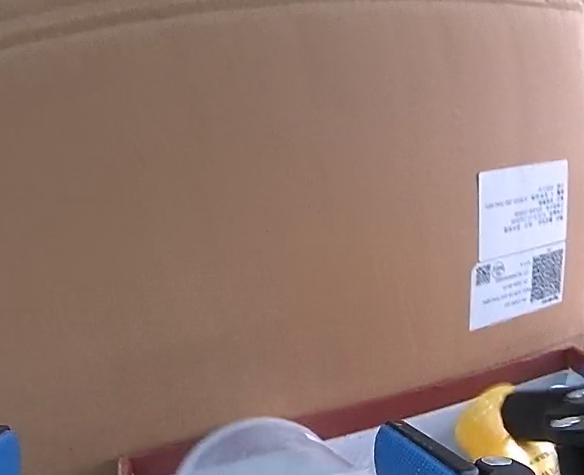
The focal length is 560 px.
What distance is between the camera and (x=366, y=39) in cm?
25.4

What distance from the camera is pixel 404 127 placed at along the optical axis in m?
0.27

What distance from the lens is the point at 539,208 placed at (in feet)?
1.04

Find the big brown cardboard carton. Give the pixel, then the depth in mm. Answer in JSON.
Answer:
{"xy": [103, 161], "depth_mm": 224}

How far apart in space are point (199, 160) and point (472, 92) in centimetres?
15.0

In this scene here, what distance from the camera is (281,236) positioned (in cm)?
26.1

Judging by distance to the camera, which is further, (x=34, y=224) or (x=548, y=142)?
(x=548, y=142)

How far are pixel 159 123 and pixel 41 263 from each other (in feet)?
0.26

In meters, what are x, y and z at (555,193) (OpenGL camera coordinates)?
(0.164, 0.030, -0.320)

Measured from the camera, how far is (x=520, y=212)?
31.2cm

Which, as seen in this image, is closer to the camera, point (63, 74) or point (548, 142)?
point (63, 74)

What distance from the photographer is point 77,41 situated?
209mm

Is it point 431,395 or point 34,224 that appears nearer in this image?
point 34,224

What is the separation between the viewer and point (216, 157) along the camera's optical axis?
0.790 ft

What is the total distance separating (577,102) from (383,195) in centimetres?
15.5

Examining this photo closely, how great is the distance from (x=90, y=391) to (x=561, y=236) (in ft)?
0.95

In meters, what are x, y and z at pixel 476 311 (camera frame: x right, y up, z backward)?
(0.109, -0.041, -0.316)

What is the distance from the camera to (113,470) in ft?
0.83
